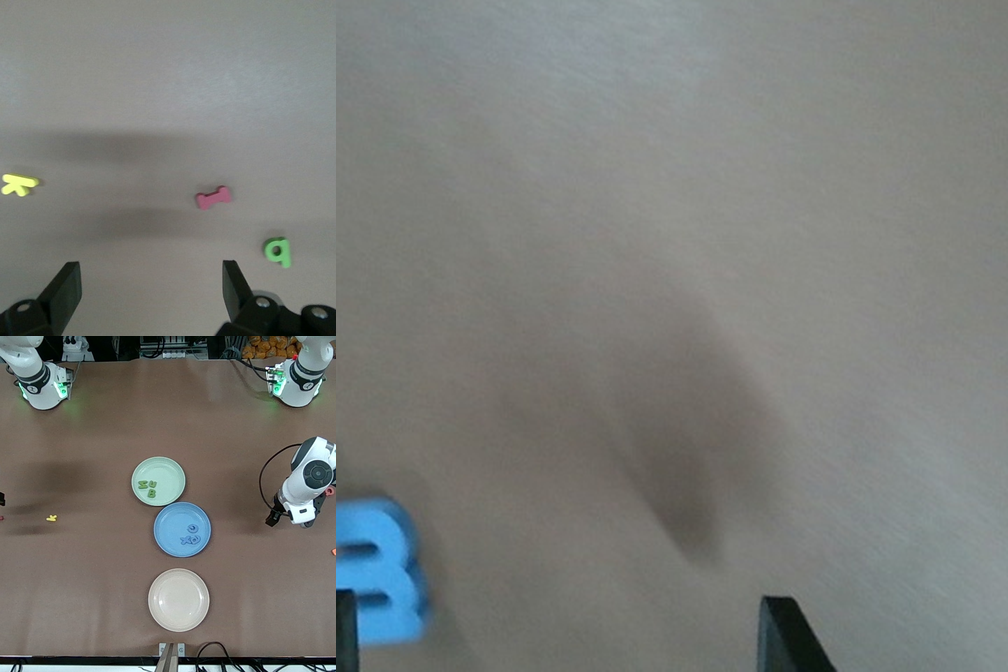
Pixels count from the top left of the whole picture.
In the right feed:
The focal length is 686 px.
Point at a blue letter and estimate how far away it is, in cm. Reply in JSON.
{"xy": [370, 570], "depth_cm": 17.9}
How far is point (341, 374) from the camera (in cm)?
17.8
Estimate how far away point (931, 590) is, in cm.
17.5
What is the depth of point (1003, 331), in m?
0.163
